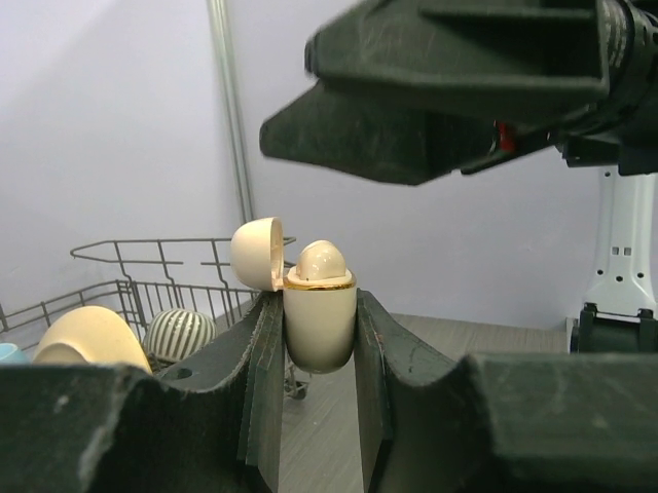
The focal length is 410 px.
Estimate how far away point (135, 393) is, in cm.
3.5
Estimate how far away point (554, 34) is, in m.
0.118
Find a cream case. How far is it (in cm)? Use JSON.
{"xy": [319, 288], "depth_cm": 11.4}
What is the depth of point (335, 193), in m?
0.897
